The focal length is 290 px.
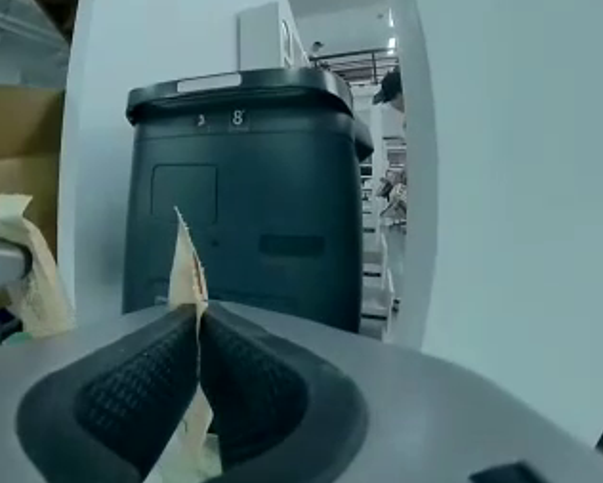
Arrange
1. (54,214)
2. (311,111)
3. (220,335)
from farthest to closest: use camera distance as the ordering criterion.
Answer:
(54,214)
(311,111)
(220,335)

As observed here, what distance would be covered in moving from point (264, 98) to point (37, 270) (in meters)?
0.47

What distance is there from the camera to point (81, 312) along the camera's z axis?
66.8cm

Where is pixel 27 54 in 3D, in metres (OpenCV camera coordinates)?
(-3.043, -2.008, 1.759)

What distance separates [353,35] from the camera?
159.03 inches

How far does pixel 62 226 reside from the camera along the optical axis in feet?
2.03

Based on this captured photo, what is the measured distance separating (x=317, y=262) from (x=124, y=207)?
618mm

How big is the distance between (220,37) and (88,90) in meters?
0.94

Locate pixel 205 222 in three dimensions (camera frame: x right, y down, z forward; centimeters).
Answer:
(-19.0, -3.3, 55.4)

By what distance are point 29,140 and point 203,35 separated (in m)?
0.93

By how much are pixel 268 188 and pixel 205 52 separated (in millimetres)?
1002

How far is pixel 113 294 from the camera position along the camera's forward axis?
30.68 inches

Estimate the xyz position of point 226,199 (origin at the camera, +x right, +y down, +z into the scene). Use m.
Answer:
(-0.145, -0.079, 0.545)

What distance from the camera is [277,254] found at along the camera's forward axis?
1.847ft

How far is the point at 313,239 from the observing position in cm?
56.1

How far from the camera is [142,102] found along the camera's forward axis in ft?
1.57

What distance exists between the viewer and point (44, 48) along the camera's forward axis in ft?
6.34

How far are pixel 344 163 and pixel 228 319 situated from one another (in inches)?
19.88

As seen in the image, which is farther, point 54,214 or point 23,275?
point 54,214

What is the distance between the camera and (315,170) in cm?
54.1

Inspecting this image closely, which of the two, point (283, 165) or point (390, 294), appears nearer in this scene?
point (283, 165)

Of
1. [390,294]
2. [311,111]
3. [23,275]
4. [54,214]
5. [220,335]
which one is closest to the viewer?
[220,335]
